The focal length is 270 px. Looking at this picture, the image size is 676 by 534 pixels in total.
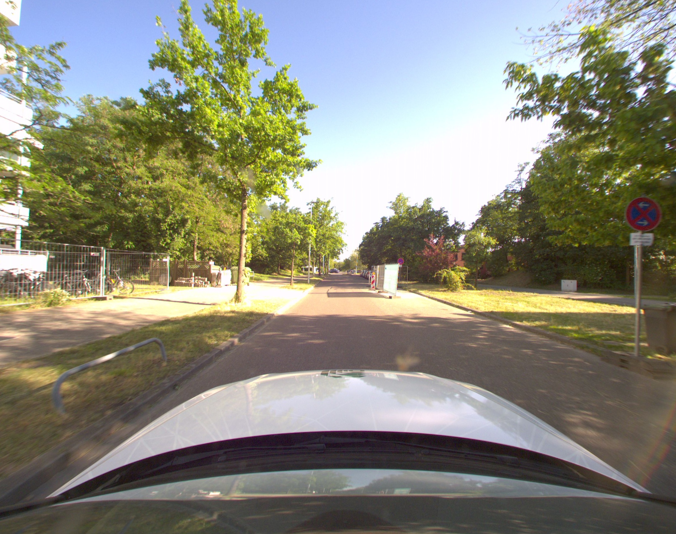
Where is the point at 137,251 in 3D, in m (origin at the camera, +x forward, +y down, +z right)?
(20.35, -1.13, -15.23)

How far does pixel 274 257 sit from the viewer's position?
4457 cm

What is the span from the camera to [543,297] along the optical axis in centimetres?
1608

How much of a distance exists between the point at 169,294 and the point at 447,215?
3249cm

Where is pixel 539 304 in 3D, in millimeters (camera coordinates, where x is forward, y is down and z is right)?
(12325, 1717, 9316)

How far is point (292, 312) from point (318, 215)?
976 inches

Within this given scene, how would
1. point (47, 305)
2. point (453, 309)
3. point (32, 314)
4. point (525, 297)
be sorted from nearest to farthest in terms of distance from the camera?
1. point (32, 314)
2. point (47, 305)
3. point (453, 309)
4. point (525, 297)

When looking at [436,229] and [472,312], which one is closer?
[472,312]

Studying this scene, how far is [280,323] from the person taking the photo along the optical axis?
308 inches

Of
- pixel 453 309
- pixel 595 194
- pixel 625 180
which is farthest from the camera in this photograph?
pixel 453 309

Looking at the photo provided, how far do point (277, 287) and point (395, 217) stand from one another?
19451 millimetres

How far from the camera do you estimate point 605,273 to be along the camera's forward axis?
2256cm

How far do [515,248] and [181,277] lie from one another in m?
32.8

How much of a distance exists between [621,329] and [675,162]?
14.3 feet

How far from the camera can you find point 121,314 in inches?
303

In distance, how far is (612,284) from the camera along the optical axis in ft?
73.1

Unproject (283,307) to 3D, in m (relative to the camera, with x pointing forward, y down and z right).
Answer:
(10.76, 1.62, -2.20)

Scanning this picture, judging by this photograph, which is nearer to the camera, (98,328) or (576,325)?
(98,328)

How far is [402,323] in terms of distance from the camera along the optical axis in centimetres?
769

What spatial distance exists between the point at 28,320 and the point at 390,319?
919cm

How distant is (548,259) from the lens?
25.5 metres

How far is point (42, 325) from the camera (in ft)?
19.7
